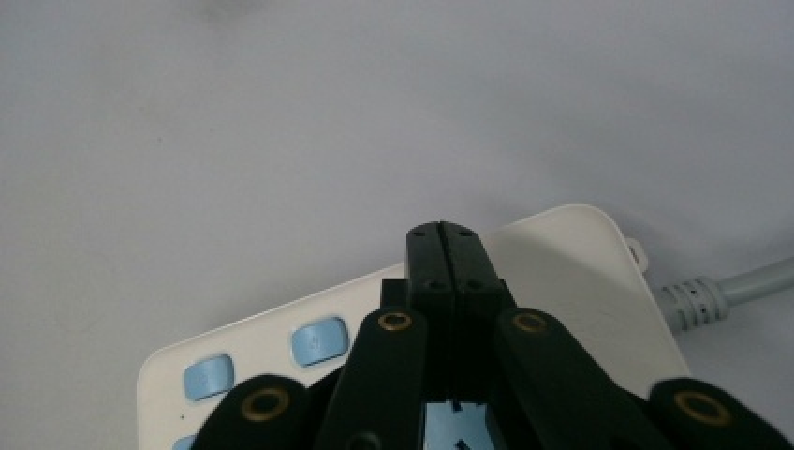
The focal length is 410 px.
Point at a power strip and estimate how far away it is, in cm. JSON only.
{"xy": [564, 261], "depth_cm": 10.7}
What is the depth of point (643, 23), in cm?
14.5
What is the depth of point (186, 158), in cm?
20.1
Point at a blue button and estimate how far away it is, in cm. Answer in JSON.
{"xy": [321, 338], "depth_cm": 12.2}
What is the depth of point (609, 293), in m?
0.102
